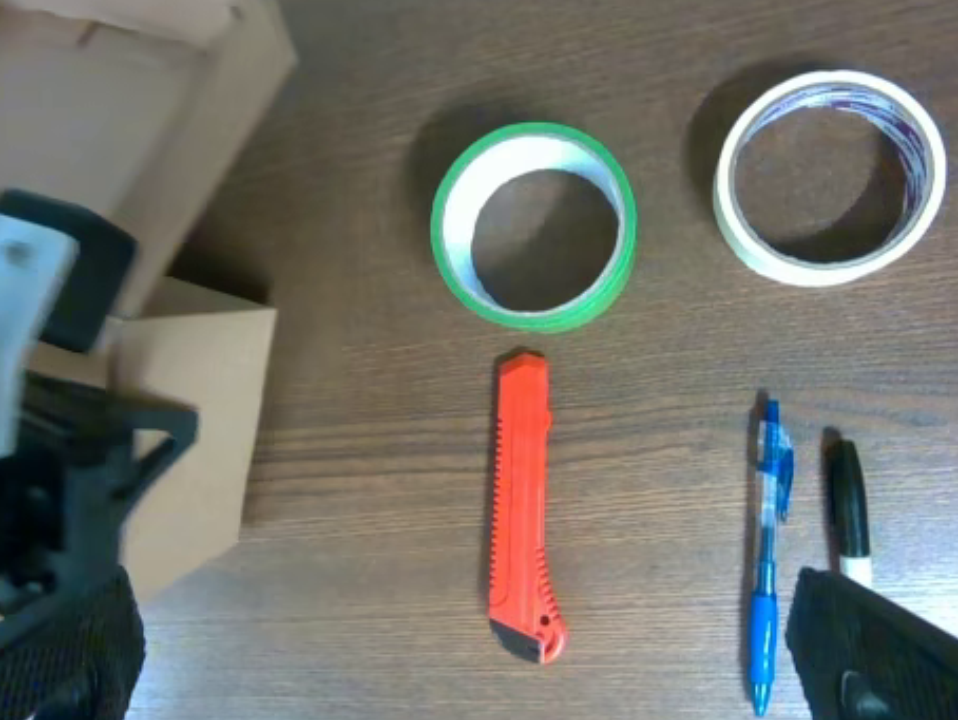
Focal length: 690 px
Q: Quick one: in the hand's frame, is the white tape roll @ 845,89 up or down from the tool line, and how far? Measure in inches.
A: up 2.0 inches
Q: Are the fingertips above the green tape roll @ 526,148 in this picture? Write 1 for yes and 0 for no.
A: 0
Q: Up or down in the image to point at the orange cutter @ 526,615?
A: down
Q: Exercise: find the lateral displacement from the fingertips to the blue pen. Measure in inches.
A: right 5.4 inches
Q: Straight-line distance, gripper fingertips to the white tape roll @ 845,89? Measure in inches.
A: 11.8 inches
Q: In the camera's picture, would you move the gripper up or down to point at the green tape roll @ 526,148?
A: up
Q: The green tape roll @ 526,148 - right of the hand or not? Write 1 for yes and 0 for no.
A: 1
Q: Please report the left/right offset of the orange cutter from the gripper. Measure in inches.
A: right 1.0 inches
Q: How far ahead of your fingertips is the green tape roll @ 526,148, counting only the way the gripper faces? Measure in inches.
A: 9.9 inches
